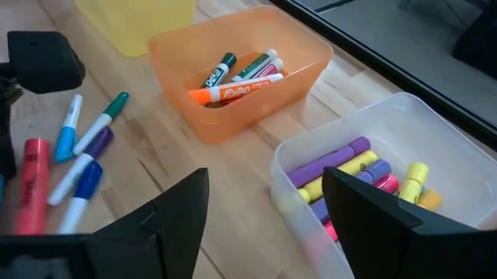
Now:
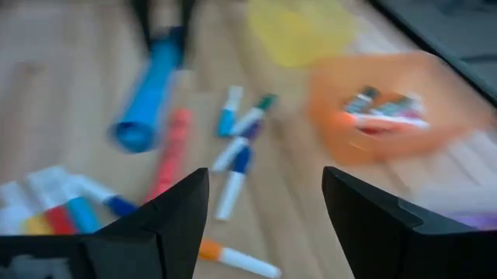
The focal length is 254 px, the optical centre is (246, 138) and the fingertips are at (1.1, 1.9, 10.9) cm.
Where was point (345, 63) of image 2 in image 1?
[187, 36]
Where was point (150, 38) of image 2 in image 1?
out of view
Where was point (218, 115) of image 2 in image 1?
[58, 136]
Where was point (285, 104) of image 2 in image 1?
[140, 99]
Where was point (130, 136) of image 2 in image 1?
out of view
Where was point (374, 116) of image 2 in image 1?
[232, 84]
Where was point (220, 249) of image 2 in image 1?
out of view
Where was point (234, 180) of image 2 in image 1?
[76, 207]
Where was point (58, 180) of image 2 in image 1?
out of view
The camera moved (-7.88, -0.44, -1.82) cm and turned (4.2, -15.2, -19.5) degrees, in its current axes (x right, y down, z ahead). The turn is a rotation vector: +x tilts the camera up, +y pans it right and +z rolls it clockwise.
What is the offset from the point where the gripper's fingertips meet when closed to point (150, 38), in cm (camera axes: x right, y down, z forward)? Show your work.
In image 1: out of view, so can't triangulate
Depth by eye ≈ 15.4 cm
Right of the camera = (x − centre x) × depth / focal length = (150 − 246) × 15.4 / 254 = -5.8 cm
Down from the camera = (y − centre y) × depth / focal length = (38 − 138) × 15.4 / 254 = -6.1 cm
Offset = (right, down, depth) − fingertips = (-5.8, -6.1, 15.4) − (1.1, 1.9, 10.9) = (-6.9, -8.0, 4.5) cm
Between the fingers? no
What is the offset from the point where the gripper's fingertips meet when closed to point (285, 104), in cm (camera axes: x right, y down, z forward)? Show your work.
In image 1: (140, 99)
Lens distortion: small
Corrected for the turn = (140, 99) rotated by (-4.2, 15.2, 19.5) degrees = (227, 100)
Shift in x = 227 − 285 = -58 px
Pixels from centre = 227 − 246 = -19 px
Depth = (focal length × move right − pixels from centre × move ahead) / shift = (254 × (-7.88) − (-19) × (-1.82)) / (-58) = (-2001.52 − 34.58) / (-58) = -2036.1 / (-58) = 35.1 cm
Right of the camera = (x − centre x) × depth / focal length = (285 − 246) × 35.1 / 254 = 5.4 cm
Down from the camera = (y − centre y) × depth / focal length = (104 − 138) × 35.1 / 254 = -4.7 cm
Offset = (right, down, depth) − fingertips = (5.4, -4.7, 35.1) − (1.1, 1.9, 10.9) = (4.3, -6.6, 24.2) cm
Between the fingers? no
